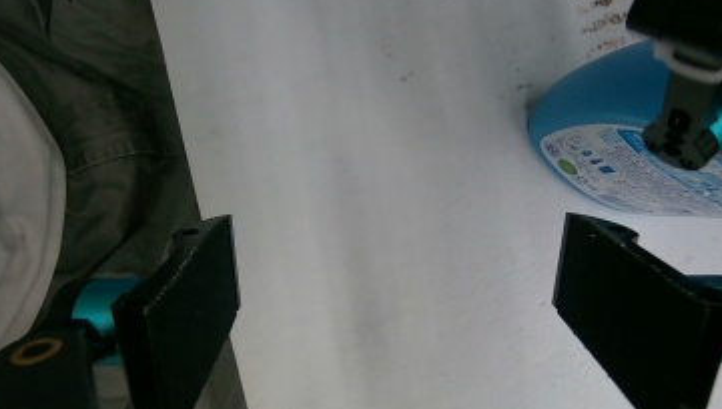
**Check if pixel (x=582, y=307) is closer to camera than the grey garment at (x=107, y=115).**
yes

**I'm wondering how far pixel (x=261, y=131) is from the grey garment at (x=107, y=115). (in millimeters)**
130 millimeters

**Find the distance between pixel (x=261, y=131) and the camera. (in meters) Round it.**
0.23 meters

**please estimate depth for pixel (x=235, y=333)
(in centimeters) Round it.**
23 centimeters

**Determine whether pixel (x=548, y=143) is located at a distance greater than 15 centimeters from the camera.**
yes

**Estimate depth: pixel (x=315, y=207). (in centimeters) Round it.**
23 centimeters

